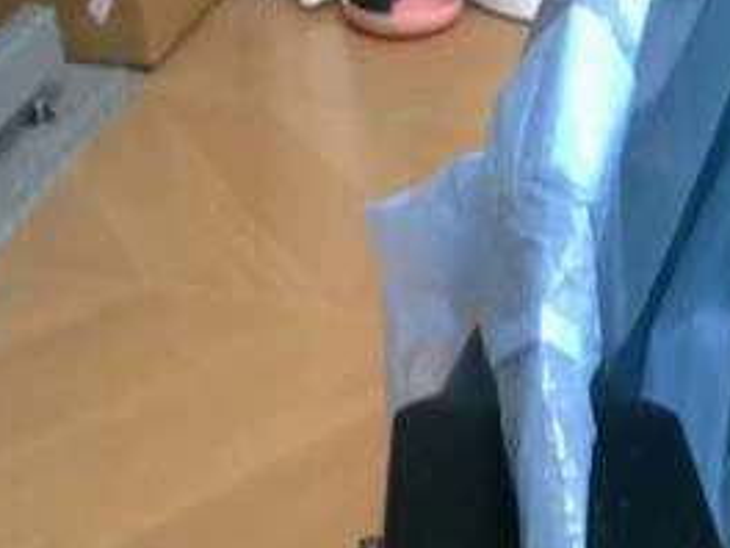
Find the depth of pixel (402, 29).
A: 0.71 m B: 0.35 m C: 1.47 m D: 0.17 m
C
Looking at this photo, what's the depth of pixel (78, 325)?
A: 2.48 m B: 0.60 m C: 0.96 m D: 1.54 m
C
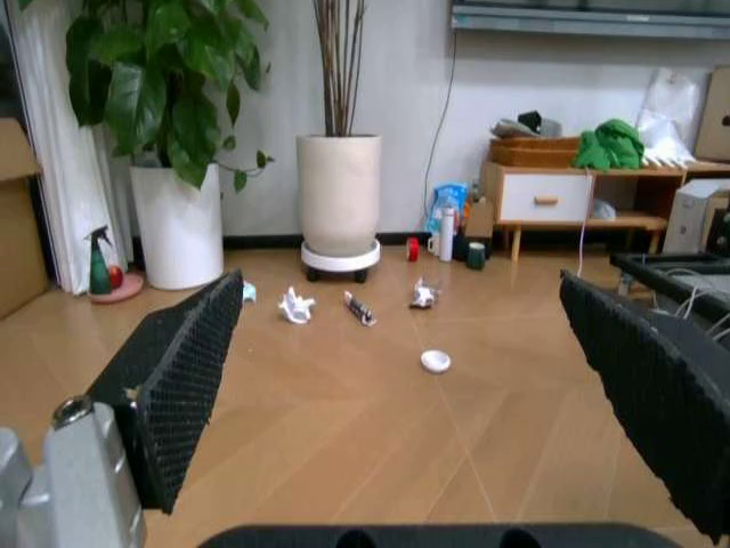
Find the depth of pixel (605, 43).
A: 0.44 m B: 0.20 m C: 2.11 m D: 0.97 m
C
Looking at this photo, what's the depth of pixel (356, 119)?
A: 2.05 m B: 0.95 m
A
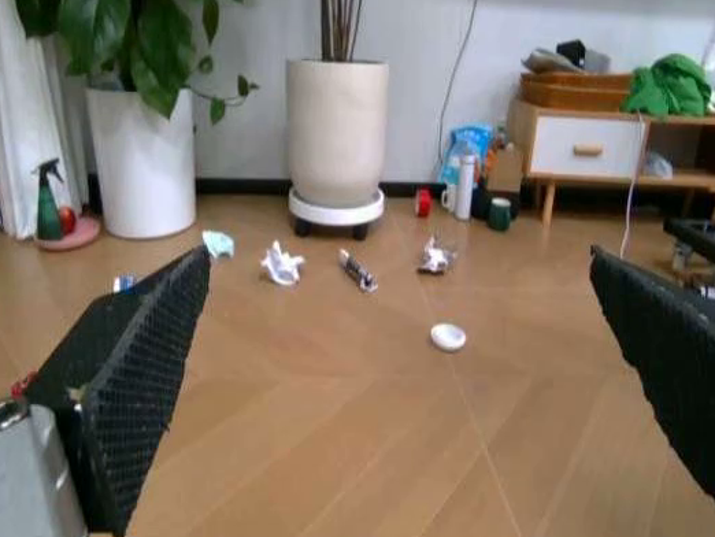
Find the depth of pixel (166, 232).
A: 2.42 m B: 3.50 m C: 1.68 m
C
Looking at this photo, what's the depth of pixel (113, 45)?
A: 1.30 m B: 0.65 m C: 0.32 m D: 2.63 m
A
